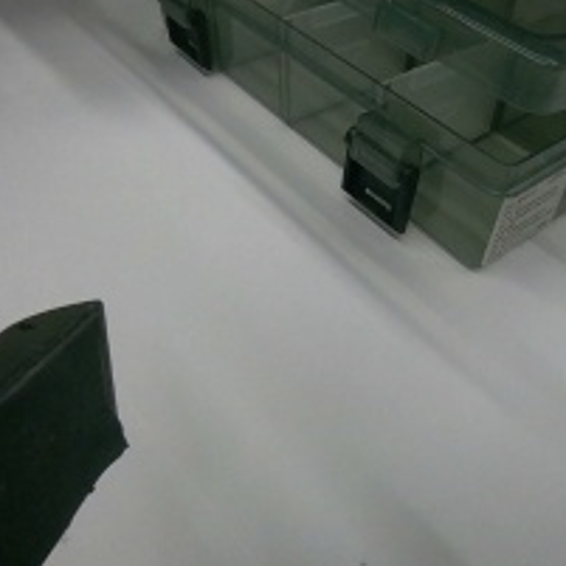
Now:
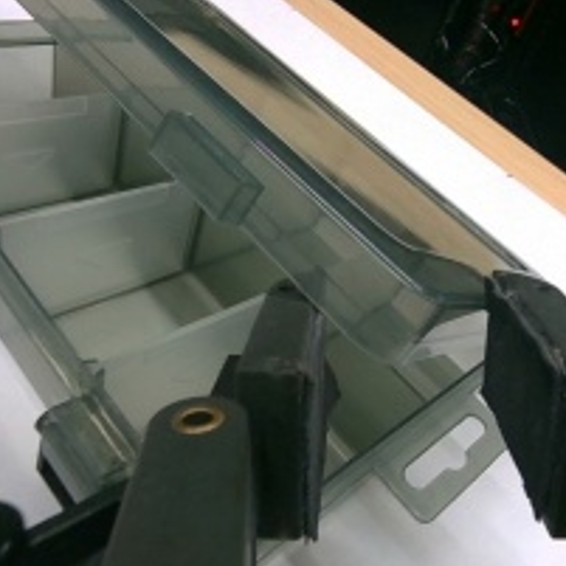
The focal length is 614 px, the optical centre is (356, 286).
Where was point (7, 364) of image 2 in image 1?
[297, 142]
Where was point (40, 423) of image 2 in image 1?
[349, 135]
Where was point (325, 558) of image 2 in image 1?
[563, 246]
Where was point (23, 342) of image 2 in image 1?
[315, 107]
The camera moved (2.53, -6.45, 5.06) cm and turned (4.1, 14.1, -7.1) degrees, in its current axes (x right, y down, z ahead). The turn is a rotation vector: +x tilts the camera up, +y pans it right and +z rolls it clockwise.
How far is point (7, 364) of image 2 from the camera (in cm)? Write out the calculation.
Same point in image 1: (297, 142)
Lens distortion: small
With the camera's turn undone = (297, 142) rotated by (-4.1, -14.1, 7.1) degrees = (157, 166)
Parallax in y = 166 - 364 = -198 px
Pixels from centre = 166 - 286 = -120 px
Depth = (focal length · move down - pixels from centre · move ahead) / parallax = (614 · (-6.45) - (-120) · 5.06) / (-198) = (-3960.3 - (-607.2)) / (-198) = -3353.1 / (-198) = 16.9 cm
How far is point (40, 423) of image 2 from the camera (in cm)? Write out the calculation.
Same point in image 1: (349, 135)
Lens distortion: small
With the camera's turn undone = (349, 135) rotated by (-4.1, -14.1, 7.1) degrees = (213, 168)
Parallax in y = 168 - 423 = -255 px
Pixels from centre = 168 - 286 = -118 px
Depth = (focal length · move down - pixels from centre · move ahead) / parallax = (614 · (-6.45) - (-118) · 5.06) / (-255) = (-3960.3 - (-597.08)) / (-255) = -3363.22 / (-255) = 13.2 cm
